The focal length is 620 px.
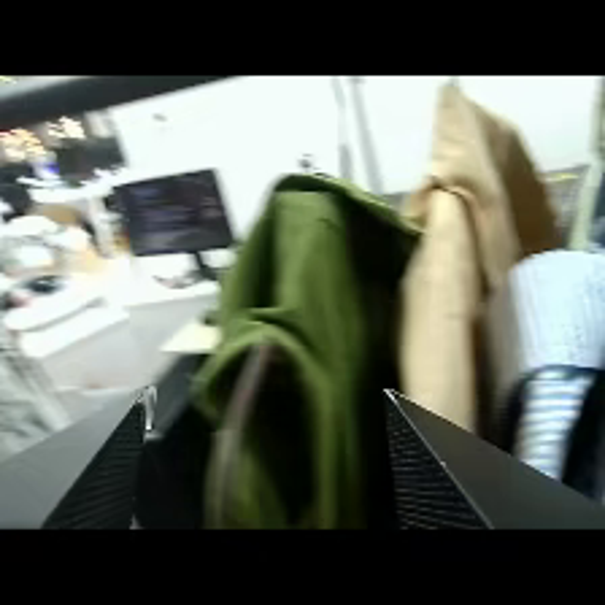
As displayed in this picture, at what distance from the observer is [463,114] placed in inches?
12.49

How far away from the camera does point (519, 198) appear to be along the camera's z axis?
0.390m

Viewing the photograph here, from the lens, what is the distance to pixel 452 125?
0.316 meters
